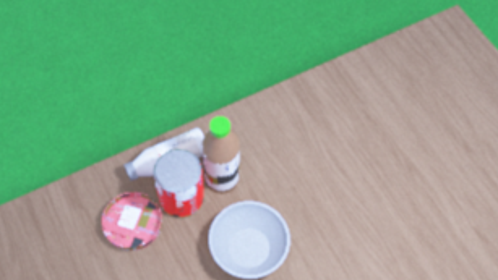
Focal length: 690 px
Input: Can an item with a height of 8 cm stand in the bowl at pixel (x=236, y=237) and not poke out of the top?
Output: No.
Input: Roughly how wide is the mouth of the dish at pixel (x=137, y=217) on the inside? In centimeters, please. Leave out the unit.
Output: 9
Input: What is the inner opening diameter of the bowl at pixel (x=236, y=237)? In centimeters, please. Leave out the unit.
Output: 12
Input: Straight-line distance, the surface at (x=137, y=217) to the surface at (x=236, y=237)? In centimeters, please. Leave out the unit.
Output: 17
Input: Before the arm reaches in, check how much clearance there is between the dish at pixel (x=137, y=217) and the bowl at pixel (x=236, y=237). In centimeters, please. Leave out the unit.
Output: 9
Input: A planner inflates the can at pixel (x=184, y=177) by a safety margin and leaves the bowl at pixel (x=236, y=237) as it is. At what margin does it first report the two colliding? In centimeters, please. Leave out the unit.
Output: 4
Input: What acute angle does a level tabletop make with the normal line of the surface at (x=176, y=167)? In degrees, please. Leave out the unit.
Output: 90
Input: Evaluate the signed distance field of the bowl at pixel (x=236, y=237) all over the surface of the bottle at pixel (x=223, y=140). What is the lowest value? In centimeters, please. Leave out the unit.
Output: 4
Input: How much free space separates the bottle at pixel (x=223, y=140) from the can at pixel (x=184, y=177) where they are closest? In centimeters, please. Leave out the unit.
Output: 1
